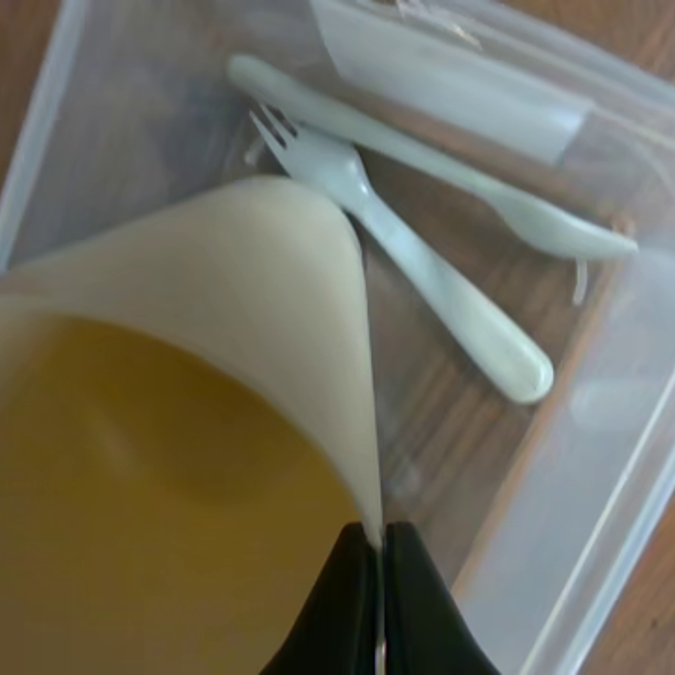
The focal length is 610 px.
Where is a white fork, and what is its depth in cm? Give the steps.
Location: (319, 158)
Edges: (273, 111), (546, 392)
Size in pixels = √((546 - 273)² + (392 - 111)²) = 392 px
Actual size ≈ 15.3 cm
Depth = focal length · actual size / size in pixels = 610 · 15.3 / 392 = 23.8 cm
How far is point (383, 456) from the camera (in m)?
0.26
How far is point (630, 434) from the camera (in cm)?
24.3
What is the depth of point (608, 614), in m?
0.26
